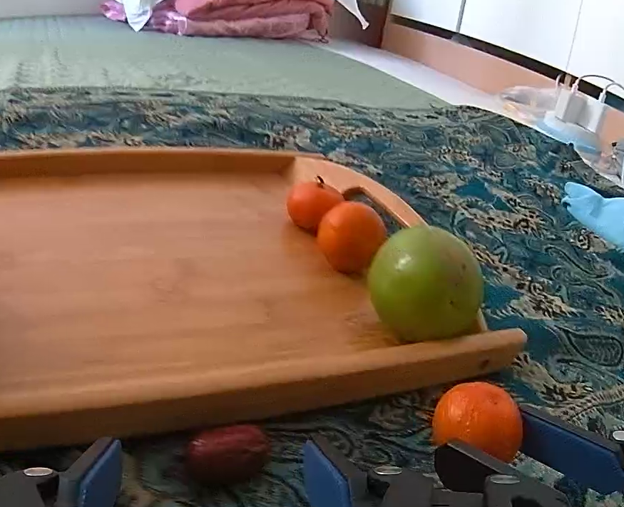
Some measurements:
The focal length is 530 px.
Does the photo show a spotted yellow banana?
No.
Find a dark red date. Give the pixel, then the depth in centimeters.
(227, 451), 17.5 cm
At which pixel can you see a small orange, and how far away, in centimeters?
(476, 421), 18.1 cm
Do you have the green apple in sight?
Yes.
